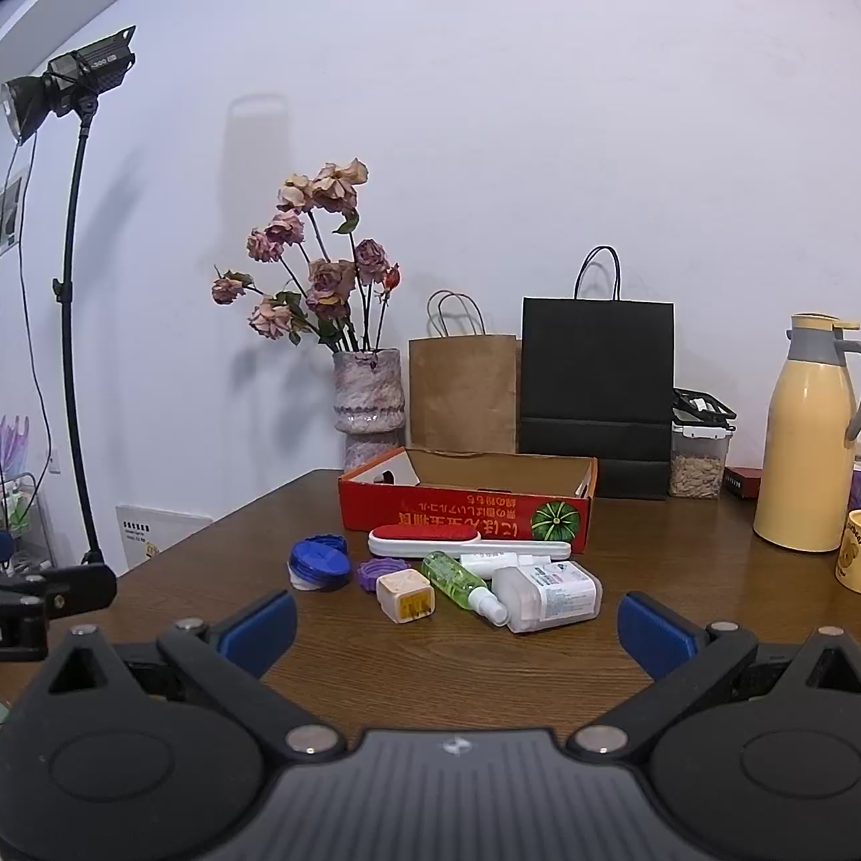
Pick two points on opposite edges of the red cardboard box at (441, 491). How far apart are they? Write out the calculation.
Physical size ≈ 32.6 cm
Opposite edges: (338, 482), (590, 505)
Size in the image = √((590 − 338)² + (505 − 482)²) = 253 px
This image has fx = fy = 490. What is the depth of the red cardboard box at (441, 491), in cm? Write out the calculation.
Distance = focal length × physical size / size in the image = 490 × 32.6 / 253 = 63.1 cm
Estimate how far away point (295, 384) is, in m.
1.01
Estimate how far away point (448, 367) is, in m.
0.88
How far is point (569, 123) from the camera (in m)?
0.75
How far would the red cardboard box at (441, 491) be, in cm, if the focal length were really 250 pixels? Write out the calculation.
Distance = focal length × physical size / size in the image = 250 × 32.6 / 253 = 32.2 cm
